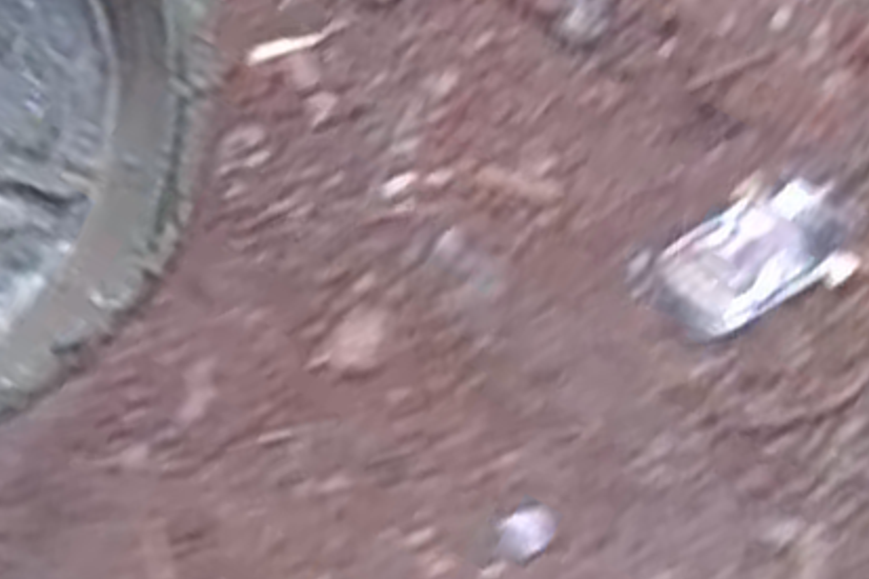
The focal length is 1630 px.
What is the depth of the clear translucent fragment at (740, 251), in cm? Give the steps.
Endpoints: (660, 303), (842, 213)
Real span ≈ 12.6 cm
Span in the image = √((842 - 660)² + (303 - 213)²) = 203 px
Distance from the camera = focal length · real span / span in the image = 1630 · 12.6 / 203 = 101.2 cm
